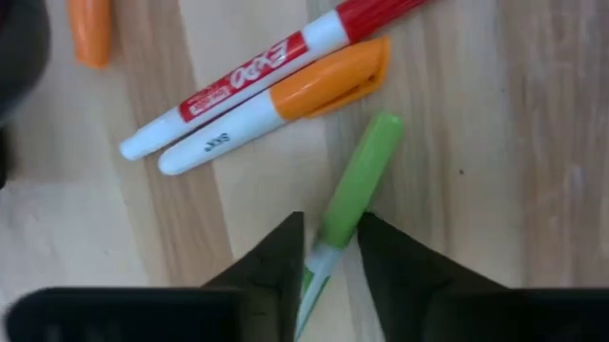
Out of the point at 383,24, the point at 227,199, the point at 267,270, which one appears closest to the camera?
the point at 267,270

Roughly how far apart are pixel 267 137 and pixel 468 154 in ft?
0.211

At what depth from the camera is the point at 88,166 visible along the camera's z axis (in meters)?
0.121

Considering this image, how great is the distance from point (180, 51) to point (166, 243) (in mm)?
73

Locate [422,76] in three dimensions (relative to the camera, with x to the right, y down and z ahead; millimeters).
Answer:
(35, -29, 92)

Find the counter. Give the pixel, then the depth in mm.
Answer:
(533,142), 91 mm

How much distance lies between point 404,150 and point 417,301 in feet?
0.159

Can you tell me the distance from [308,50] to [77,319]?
3.08 inches

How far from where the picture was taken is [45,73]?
0.115 m

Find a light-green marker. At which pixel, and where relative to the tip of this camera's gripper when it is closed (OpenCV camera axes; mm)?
[354, 190], offset (5, -14, -14)

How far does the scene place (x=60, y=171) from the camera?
124 millimetres

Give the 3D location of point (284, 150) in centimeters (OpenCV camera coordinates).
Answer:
(-0.8, -0.8, 10.5)

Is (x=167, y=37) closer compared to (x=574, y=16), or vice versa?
(x=574, y=16)

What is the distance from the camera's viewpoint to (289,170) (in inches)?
4.18

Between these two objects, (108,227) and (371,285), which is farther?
(108,227)

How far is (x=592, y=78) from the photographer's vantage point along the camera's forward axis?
0.277 ft

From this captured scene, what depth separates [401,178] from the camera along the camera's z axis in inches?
3.94

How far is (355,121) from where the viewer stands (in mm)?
99

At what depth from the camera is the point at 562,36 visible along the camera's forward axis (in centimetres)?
8.4
